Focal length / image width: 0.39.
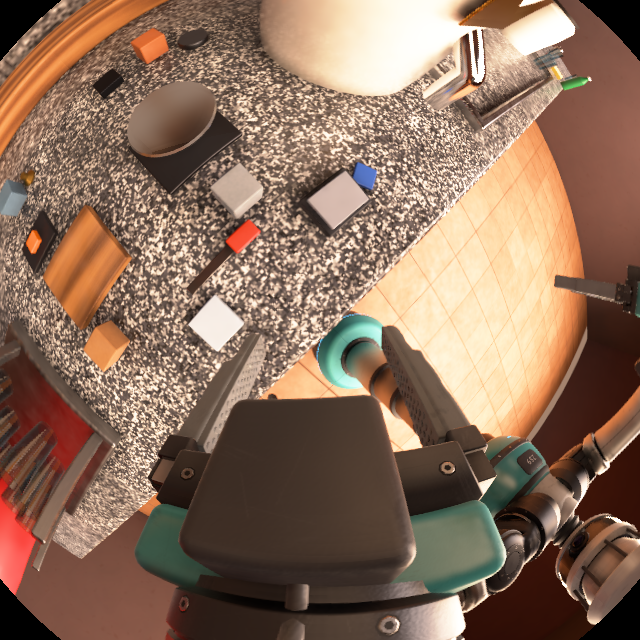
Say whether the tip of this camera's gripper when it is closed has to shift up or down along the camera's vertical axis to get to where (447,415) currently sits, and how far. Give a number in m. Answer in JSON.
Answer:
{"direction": "down", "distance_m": 0.020}

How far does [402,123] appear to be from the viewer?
0.341 metres

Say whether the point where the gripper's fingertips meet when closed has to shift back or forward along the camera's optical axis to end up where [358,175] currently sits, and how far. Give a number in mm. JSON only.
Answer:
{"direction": "forward", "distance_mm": 171}

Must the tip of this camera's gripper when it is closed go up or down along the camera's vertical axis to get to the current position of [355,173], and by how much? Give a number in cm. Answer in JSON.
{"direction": "up", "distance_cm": 24.2}

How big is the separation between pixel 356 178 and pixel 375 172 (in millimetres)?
38

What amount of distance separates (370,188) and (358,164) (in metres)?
0.044

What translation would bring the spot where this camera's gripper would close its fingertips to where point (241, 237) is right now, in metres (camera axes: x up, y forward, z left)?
(0.127, 0.146, 0.108)

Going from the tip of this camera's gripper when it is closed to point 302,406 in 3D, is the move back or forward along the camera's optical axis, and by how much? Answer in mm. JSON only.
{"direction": "back", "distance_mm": 122}

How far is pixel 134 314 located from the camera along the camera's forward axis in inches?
12.01

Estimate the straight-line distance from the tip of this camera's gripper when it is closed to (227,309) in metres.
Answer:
0.213

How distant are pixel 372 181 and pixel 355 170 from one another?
0.107ft

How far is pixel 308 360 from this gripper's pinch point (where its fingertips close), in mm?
1293

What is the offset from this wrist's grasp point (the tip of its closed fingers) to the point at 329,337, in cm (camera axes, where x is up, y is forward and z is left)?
(-5.9, 87.2, -3.9)

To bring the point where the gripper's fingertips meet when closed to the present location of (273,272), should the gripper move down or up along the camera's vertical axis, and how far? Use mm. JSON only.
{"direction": "up", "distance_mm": 83}

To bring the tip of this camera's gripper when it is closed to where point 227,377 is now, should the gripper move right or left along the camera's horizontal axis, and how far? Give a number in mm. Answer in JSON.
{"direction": "left", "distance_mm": 47}

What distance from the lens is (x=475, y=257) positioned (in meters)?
1.618

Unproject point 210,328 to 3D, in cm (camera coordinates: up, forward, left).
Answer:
(-1.2, 33.1, 15.7)

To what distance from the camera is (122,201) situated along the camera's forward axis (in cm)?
26.1

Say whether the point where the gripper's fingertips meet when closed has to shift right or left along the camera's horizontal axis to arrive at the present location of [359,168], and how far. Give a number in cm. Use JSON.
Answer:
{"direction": "right", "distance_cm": 6.1}

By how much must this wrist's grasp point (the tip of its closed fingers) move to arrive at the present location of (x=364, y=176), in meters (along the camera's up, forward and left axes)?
(0.240, 0.173, -0.069)
